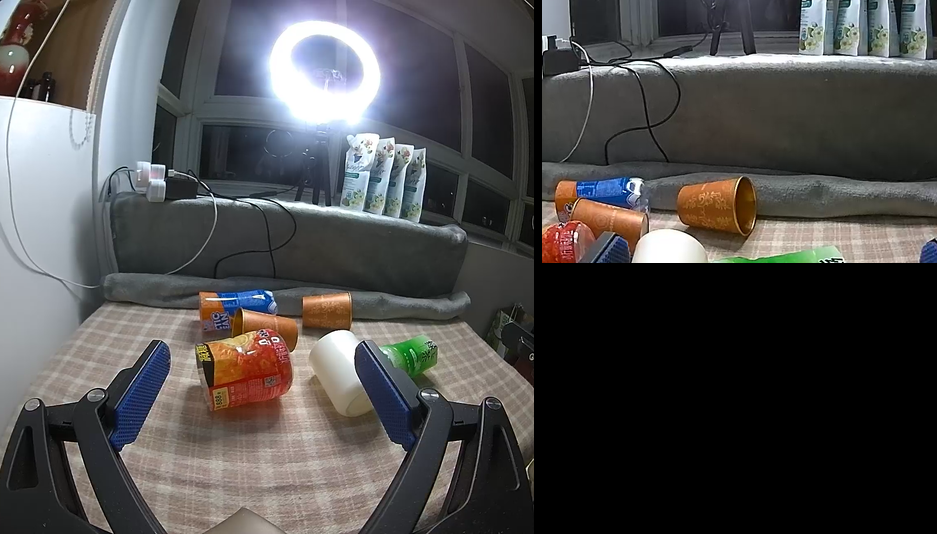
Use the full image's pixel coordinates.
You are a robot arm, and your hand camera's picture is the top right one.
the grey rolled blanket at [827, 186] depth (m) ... 0.45
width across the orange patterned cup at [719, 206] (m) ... 0.06
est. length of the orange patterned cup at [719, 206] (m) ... 0.10
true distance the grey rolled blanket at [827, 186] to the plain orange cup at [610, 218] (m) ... 0.27
